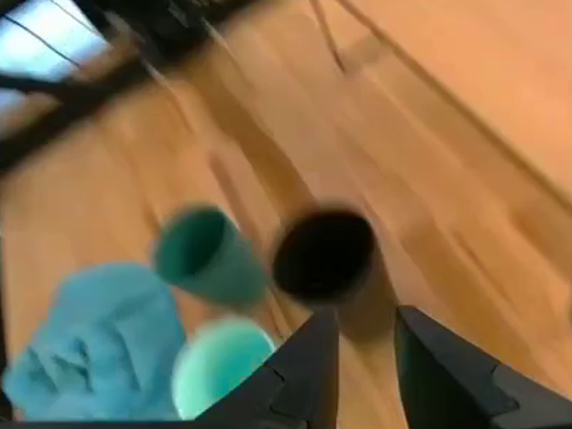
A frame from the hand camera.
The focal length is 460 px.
Q1. Does the teal cup at pixel <229, 349> sit sideways between the black cup at pixel <329, 274> and the image's left edge? Answer in JSON.
A1. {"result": "yes"}

Q2. To grab the black cup at pixel <329, 274> from the side while staying clear of the teal cup at pixel <229, 349>, approach from its left or right side, camera's view? Answer in JSON.
A2. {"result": "right"}

